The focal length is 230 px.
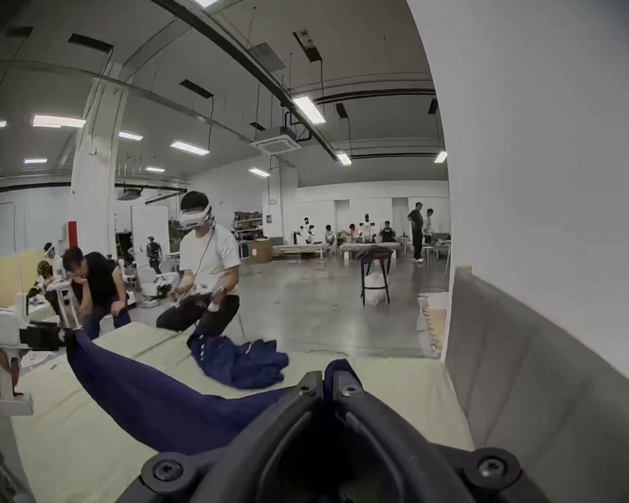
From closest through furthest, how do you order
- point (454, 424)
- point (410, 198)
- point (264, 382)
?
point (454, 424) → point (264, 382) → point (410, 198)

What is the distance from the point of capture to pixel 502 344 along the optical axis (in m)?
0.334

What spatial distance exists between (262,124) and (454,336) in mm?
9178

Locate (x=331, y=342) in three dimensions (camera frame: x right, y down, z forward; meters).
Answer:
(0.152, 0.835, 1.994)

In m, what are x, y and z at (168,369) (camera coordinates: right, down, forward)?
(-0.632, 0.481, 0.767)

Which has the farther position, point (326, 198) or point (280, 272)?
point (326, 198)

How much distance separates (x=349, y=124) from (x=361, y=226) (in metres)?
4.134

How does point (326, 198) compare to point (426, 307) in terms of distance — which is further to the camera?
point (326, 198)

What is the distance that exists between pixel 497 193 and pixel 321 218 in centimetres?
848.0

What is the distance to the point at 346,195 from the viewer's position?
8719 mm

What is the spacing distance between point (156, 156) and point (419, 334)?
1179.5cm

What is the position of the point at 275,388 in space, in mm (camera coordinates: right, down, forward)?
(-140, 462, 686)

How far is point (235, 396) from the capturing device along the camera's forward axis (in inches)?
24.92

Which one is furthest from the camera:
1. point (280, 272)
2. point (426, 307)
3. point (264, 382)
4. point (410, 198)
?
point (410, 198)

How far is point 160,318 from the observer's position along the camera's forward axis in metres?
1.278

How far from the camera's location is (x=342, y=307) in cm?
293.4

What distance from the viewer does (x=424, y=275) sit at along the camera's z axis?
4493 mm

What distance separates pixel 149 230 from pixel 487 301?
614.2 centimetres

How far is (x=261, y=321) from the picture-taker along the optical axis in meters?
2.653

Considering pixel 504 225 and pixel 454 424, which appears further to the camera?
pixel 504 225

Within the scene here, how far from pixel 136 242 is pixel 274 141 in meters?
4.040

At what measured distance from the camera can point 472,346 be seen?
48.7 cm

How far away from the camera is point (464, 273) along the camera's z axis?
63.2 centimetres
